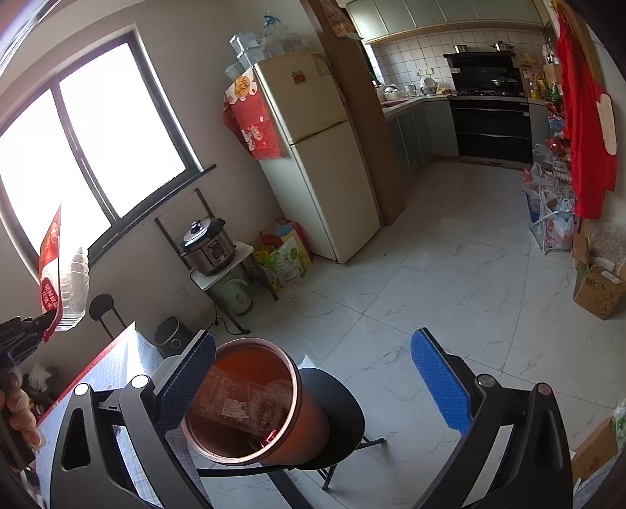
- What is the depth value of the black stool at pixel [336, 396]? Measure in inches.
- It's roughly 21.5 inches from the lens.
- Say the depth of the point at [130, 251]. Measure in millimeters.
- Approximately 1228 millimeters.
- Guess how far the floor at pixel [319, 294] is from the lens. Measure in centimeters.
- Around 152.0 centimeters.
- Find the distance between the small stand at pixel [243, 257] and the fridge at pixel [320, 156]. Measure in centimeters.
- I get 72.9 centimeters.
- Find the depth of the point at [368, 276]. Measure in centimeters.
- Looks like 148.9 centimeters.
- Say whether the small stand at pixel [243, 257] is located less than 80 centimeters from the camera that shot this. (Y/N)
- N
